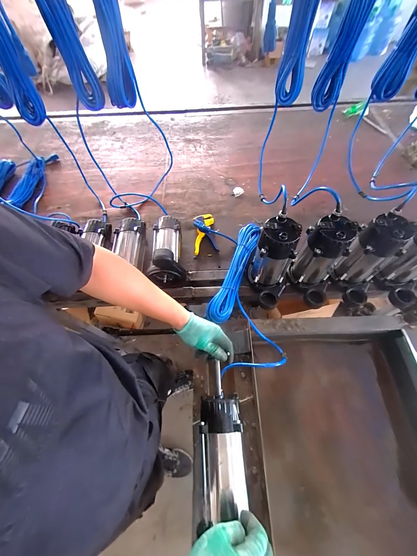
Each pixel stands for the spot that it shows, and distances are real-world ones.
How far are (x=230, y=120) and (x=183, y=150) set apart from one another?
0.309 m

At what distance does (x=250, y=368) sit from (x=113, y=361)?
1.140ft

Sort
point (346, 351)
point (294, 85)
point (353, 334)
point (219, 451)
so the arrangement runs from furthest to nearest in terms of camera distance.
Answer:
point (346, 351)
point (353, 334)
point (294, 85)
point (219, 451)

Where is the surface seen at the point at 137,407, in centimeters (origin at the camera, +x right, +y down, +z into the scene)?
(-11.7, 21.2, 35.5)

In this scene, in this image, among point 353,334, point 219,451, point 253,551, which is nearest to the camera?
point 253,551

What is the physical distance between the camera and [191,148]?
1022 mm

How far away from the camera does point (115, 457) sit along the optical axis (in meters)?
0.286

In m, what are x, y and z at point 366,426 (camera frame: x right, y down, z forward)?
(0.429, 0.404, 0.588)

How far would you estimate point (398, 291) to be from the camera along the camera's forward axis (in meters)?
0.625

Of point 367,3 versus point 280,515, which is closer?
point 367,3

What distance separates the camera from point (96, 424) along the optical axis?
27.2cm

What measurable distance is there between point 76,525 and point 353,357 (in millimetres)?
753

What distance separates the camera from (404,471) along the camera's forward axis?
1.769 feet

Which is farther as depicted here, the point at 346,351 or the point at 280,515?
the point at 346,351

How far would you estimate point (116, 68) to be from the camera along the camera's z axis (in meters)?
0.521

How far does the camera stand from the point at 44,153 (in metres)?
1.084

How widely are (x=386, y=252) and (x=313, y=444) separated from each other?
558 mm

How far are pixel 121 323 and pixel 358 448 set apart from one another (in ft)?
3.549

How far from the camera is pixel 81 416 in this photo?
248 mm

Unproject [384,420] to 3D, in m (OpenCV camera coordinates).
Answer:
(0.467, 0.378, 0.575)

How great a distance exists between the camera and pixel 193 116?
114.1cm

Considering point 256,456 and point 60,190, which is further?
point 60,190

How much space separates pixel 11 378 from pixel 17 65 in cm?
66.2
